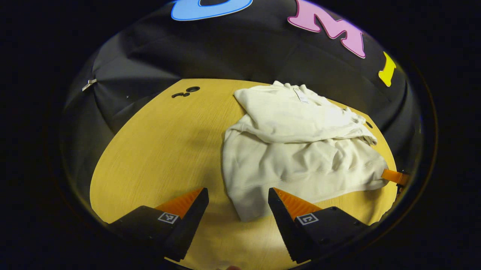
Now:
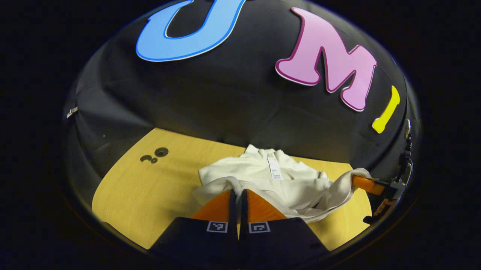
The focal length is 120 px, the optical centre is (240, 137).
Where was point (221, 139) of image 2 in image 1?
[247, 78]
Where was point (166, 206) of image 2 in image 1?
[199, 124]
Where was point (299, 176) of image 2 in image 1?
[325, 106]
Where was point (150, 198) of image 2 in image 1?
[181, 122]
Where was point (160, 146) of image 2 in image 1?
[191, 86]
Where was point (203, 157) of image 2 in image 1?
[233, 89]
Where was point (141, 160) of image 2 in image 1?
[173, 97]
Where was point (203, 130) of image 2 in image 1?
[232, 70]
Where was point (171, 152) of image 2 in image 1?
[203, 88]
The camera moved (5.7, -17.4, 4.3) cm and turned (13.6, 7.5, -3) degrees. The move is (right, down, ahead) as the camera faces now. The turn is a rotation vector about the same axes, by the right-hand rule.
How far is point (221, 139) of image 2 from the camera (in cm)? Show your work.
In image 1: (247, 78)
Lens distortion: too large to triangulate
Estimated depth ≈ 44.3 cm
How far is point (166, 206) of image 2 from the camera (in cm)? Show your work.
In image 1: (199, 124)
Lens distortion: too large to triangulate
Estimated depth ≈ 21.3 cm
